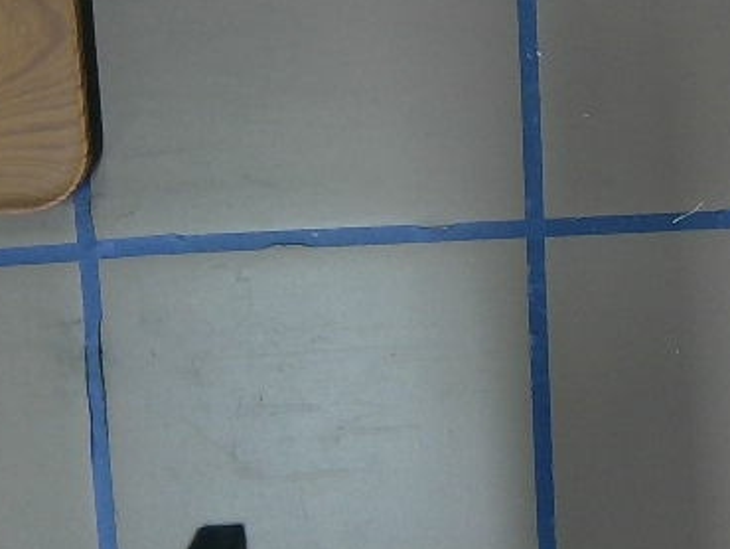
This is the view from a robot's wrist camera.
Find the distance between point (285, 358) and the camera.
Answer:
The camera is 50.6 cm from point (285, 358).
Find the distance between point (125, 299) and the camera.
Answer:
The camera is 51.1 cm from point (125, 299).
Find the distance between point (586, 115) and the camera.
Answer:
The camera is 47.0 cm from point (586, 115).
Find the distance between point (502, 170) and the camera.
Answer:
The camera is 47.9 cm from point (502, 170).
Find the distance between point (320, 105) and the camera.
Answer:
The camera is 48.5 cm from point (320, 105).
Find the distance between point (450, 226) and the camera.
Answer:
The camera is 48.6 cm from point (450, 226).
